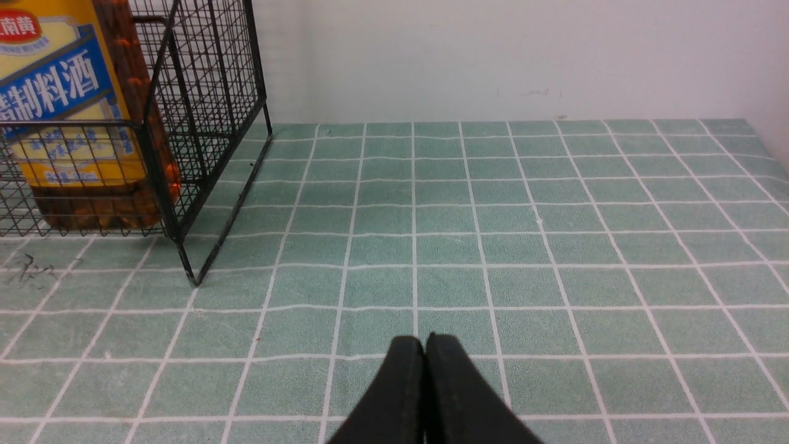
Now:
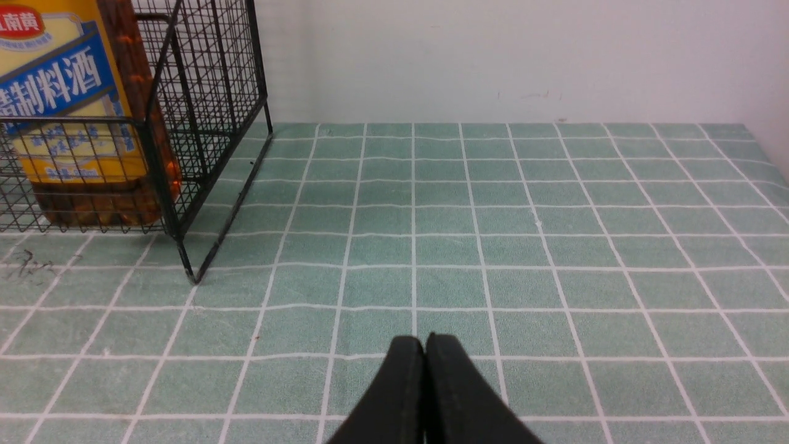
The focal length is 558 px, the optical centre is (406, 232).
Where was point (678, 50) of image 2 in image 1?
[678, 46]
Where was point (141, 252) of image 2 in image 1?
[141, 255]
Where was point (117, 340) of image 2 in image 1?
[118, 343]
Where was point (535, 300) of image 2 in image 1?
[537, 298]
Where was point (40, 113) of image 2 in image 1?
[39, 117]
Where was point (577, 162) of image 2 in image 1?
[577, 159]
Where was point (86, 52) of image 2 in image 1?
[83, 55]
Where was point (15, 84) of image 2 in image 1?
[12, 88]
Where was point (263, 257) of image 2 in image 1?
[264, 258]
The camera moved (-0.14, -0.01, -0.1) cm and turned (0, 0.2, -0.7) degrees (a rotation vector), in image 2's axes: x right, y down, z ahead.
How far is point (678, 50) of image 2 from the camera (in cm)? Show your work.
Same point in image 1: (678, 46)
Lens distortion: small
With the camera's turn undone = (678, 46) rotated by (0, -0.2, 0.7) degrees = (678, 50)
Shift in x = 678 - 678 = 0 px, too small to triangulate
Depth: about 53.6 cm
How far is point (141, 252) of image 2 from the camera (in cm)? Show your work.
Same point in image 1: (141, 255)
Lens distortion: small
With the camera's turn undone = (141, 255) rotated by (0, -0.2, 0.7) degrees = (138, 252)
Shift in x = 138 - 141 = -3 px, too small to triangulate
Depth: about 41.8 cm
